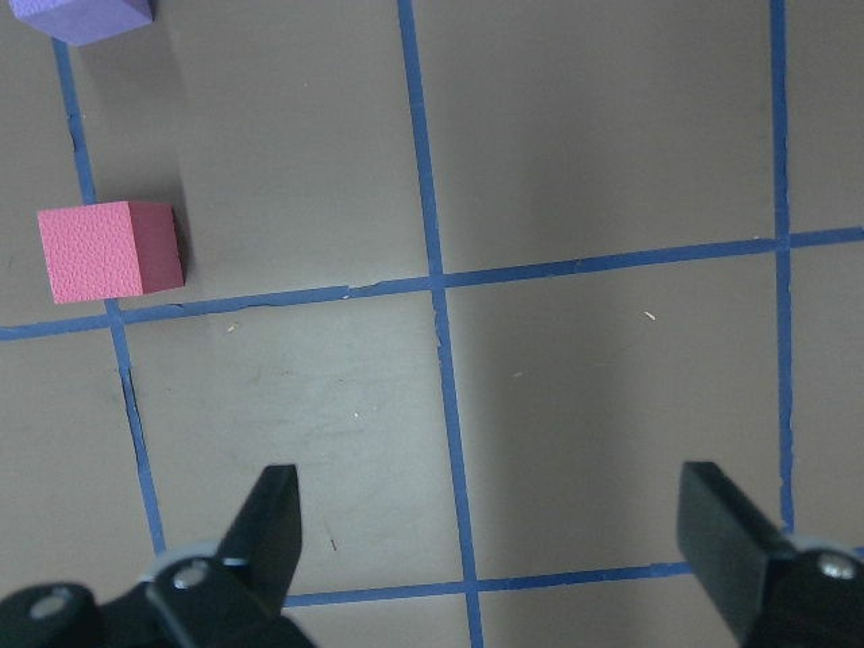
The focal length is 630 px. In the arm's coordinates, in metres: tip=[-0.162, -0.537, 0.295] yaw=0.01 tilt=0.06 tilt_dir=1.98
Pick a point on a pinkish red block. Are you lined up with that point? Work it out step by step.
Pinkish red block: pixel (110, 249)
Where the gripper would land: (479, 314)
Gap right in the image ≈ -0.229 m
Gap up in the image ≈ 0.052 m
Image right, in the arm's axes = (cos(yaw), sin(yaw)) = (cos(0.01), sin(0.01)) = (1.000, 0.010)
Image up, in the arm's axes = (-sin(yaw), cos(yaw)) = (-0.010, 1.000)
Move = gap right · image right + gap up · image up = -0.229 · (1.000, 0.010) + 0.052 · (-0.010, 1.000) = (-0.230, 0.050) m
Target = tip + move = (-0.162, -0.537) + (-0.230, 0.050) = (-0.392, -0.487) m
Distance to move = √((-0.230)² + 0.050²) = 0.235 m
Lined up (within 0.02 m)? 0.235 ≥ 0.02, so no
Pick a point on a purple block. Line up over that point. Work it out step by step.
Purple block: pixel (73, 20)
Where the gripper would land: (479, 314)
Gap right in the image ≈ -0.250 m
Gap up in the image ≈ 0.194 m
Image right, in the arm's axes = (cos(yaw), sin(yaw)) = (cos(0.01), sin(0.01)) = (1.000, 0.010)
Image up, in the arm's axes = (-sin(yaw), cos(yaw)) = (-0.010, 1.000)
Move = gap right · image right + gap up · image up = -0.250 · (1.000, 0.010) + 0.194 · (-0.010, 1.000) = (-0.252, 0.192) m
Target = tip + move = (-0.162, -0.537) + (-0.252, 0.192) = (-0.414, -0.345) m
Distance to move = √((-0.252)² + 0.192²) = 0.317 m
Lined up to begin with (within 0.02 m)? 0.317 ≥ 0.02, so no
